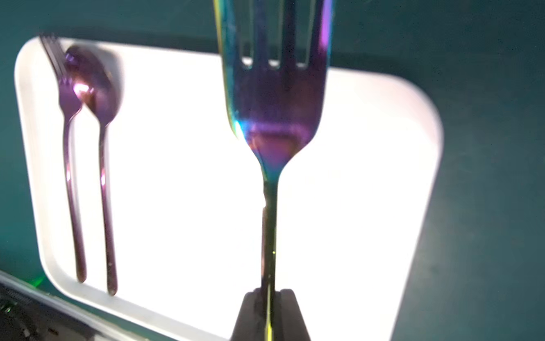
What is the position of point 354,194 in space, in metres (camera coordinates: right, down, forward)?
(0.052, 0.014, 0.181)

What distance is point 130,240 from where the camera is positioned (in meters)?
0.236

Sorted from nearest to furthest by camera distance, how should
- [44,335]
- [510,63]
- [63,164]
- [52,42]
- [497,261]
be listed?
[510,63], [497,261], [52,42], [63,164], [44,335]

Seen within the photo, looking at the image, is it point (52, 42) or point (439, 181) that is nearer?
point (439, 181)

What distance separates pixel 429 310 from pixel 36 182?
328 mm

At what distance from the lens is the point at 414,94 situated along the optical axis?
15.6 centimetres

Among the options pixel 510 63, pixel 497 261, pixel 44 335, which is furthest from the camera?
pixel 44 335

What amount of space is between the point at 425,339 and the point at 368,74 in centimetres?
17.1

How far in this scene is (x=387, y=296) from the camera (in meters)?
0.193

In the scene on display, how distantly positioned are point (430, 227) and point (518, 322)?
7.7cm

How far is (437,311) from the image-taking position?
19.0 centimetres

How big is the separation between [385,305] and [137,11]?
0.253 meters

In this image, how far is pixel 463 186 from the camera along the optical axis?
167mm

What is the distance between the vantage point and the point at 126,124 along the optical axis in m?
0.206

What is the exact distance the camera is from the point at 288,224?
19.8 cm

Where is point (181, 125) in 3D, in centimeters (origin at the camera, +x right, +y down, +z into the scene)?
(-6.6, -3.1, 19.5)

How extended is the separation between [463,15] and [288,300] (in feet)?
0.517

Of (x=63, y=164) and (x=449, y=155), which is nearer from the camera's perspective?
(x=449, y=155)

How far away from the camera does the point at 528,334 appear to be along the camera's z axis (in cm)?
18.1

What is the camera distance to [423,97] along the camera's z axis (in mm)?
158

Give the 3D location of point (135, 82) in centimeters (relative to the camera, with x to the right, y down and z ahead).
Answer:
(-10.0, -6.0, 19.5)

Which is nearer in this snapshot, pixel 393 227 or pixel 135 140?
pixel 393 227

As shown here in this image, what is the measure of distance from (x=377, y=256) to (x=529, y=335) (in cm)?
9.9
